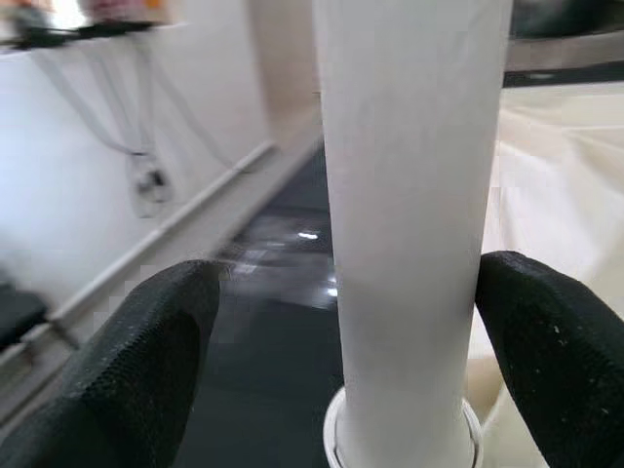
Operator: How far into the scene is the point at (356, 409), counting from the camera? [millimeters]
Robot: ~106 mm
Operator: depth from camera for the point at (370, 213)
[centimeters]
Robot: ~8 cm
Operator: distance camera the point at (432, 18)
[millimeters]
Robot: ~62 mm
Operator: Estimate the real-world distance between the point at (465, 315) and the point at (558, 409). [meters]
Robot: ~0.03 m
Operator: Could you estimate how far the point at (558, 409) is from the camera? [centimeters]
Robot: ~7 cm
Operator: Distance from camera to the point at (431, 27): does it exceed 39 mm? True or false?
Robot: True
